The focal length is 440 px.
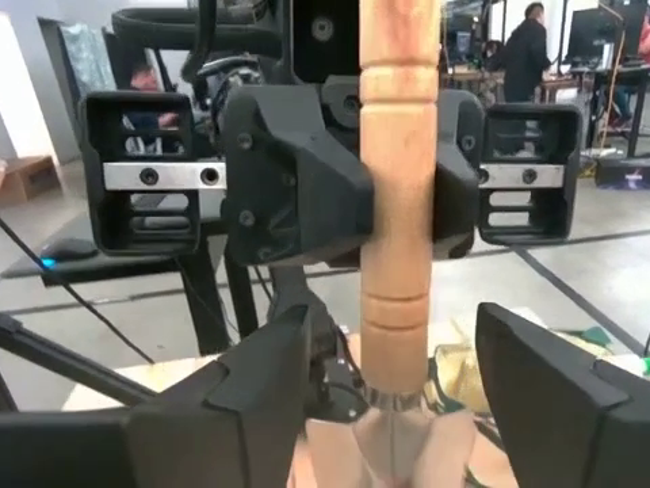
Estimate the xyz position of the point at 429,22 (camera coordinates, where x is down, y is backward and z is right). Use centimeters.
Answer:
(-4.4, -8.6, 2.1)

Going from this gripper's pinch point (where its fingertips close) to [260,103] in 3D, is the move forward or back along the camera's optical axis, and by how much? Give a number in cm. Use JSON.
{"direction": "forward", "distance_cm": 2.6}

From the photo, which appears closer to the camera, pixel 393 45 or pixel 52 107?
pixel 393 45

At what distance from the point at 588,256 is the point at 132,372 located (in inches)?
111.35

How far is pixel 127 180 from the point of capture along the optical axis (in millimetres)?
154

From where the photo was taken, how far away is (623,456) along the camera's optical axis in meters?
0.055

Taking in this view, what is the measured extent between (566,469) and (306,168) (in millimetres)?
84

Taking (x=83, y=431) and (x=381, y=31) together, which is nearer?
(x=83, y=431)

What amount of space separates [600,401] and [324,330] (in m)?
0.473

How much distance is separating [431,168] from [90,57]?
5.428 m

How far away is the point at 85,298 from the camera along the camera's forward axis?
2.871m

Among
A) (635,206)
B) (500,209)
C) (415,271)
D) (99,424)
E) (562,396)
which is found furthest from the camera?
(635,206)

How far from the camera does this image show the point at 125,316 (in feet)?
8.545

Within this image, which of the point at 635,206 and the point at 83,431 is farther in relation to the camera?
the point at 635,206

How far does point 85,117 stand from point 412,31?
0.376 ft

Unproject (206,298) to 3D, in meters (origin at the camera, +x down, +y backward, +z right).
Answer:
(0.129, -1.052, -0.276)

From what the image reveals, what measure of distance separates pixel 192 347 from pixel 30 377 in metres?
0.693

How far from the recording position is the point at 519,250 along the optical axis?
2.891 metres

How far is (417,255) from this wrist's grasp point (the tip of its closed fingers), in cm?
2.1

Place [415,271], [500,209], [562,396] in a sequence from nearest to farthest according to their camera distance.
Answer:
[562,396], [415,271], [500,209]

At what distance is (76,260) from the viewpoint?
0.997m

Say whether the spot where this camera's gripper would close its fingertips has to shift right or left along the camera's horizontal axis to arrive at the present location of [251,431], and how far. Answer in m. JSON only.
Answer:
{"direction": "left", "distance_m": 0.028}

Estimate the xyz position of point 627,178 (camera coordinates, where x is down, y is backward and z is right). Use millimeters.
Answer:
(-594, -3745, 2729)

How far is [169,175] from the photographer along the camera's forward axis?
0.505ft

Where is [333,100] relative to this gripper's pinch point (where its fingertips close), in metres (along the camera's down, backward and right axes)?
(-0.072, -0.054, -0.014)

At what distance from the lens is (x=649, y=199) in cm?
343.5

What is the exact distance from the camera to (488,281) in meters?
2.568
